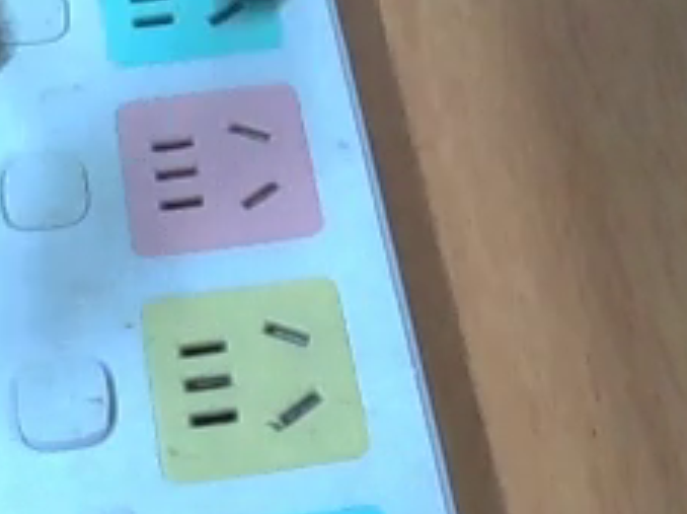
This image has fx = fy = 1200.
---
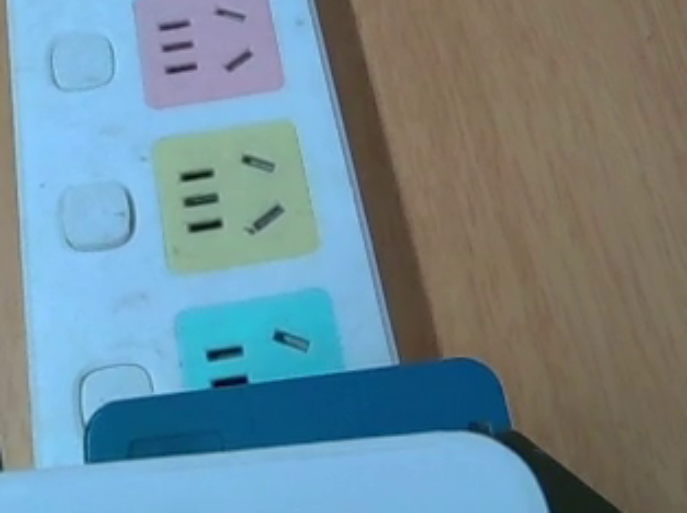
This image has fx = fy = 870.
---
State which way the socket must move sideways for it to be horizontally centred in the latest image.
right
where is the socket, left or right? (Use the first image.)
left
